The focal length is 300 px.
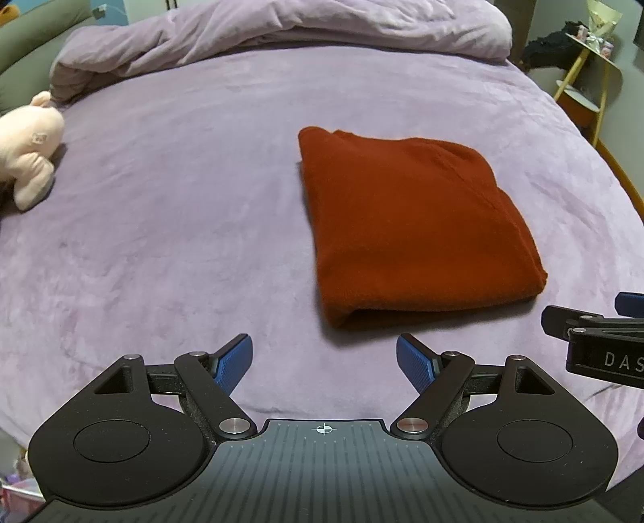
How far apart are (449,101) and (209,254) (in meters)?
0.521

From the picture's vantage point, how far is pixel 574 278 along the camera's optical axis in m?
0.276

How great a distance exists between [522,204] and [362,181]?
243 millimetres

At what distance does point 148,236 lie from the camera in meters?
0.321

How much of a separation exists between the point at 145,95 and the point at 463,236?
77.6cm

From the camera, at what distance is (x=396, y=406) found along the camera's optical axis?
0.721ft

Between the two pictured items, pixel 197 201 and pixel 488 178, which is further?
pixel 197 201

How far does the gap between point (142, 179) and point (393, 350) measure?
0.414 meters

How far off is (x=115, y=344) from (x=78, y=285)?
0.111 m

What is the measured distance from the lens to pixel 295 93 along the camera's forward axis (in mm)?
506

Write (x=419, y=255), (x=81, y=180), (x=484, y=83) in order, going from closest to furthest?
(x=419, y=255), (x=81, y=180), (x=484, y=83)

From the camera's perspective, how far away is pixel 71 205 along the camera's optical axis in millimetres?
362

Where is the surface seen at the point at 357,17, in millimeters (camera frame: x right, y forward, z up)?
(94, 610, 680)

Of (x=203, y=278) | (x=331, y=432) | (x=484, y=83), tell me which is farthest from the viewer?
(x=484, y=83)

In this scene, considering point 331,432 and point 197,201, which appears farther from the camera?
point 197,201

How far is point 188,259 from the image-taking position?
0.303 meters

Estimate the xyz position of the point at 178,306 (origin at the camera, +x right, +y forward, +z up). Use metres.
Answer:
(-0.143, 0.273, -0.039)

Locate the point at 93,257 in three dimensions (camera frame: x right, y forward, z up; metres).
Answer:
(-0.293, 0.305, 0.012)

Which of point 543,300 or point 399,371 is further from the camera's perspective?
point 543,300

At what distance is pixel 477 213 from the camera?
0.265 m

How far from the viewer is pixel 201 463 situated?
49 millimetres

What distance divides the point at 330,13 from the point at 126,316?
849 millimetres

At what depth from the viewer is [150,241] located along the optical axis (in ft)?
1.042
